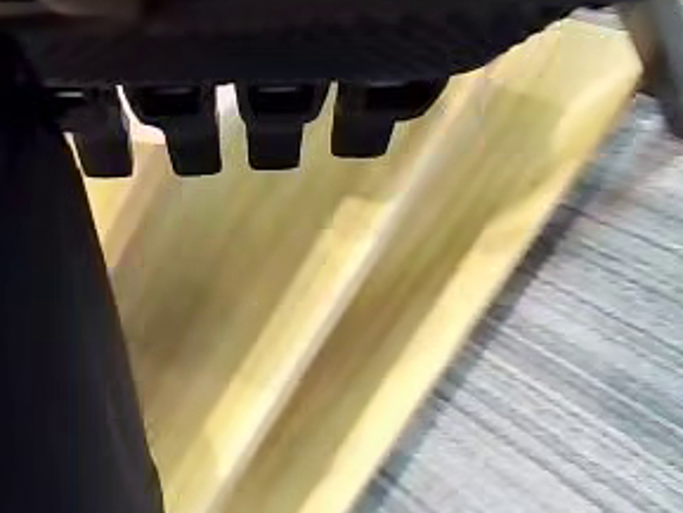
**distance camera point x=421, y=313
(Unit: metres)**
Depth: 0.566 m.

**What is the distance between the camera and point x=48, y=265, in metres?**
It's roughly 0.054 m from the lens.

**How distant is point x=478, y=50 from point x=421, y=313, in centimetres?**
Around 50.3 cm, point to point.

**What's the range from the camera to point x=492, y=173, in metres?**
About 0.561 m.

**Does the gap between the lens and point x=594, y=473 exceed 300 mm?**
yep

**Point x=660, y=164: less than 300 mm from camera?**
nope

